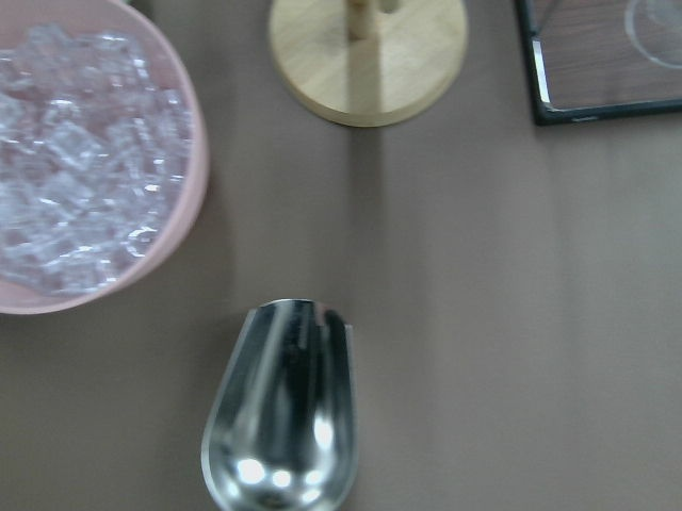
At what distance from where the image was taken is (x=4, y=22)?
318mm

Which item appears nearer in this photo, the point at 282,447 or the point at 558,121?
the point at 282,447

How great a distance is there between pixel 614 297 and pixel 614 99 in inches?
5.68

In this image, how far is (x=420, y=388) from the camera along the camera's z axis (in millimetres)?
350

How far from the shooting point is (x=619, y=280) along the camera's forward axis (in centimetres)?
34.8

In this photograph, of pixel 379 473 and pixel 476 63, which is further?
pixel 476 63

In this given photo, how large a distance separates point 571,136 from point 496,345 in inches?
6.42

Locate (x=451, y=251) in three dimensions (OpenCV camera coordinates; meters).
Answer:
(0.079, -0.002, 0.359)

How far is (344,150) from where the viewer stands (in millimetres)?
372

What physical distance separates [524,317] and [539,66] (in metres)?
0.186

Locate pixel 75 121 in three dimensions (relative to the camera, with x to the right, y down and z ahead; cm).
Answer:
(-17.9, -8.9, 33.0)

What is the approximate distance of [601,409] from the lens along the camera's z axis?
13.38 inches

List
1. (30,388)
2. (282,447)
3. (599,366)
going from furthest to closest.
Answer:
(30,388)
(599,366)
(282,447)

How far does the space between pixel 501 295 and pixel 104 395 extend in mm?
299

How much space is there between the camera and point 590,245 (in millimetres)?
353

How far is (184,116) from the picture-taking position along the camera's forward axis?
1.047 ft

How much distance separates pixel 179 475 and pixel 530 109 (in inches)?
14.60

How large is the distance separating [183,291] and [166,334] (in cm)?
3.4

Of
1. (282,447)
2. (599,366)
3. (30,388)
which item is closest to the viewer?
(282,447)

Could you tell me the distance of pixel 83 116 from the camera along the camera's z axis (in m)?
0.330

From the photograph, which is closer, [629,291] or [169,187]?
[169,187]

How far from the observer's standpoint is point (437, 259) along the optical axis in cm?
35.9

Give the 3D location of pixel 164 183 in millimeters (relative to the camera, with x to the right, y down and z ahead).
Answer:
(-116, -46, 322)
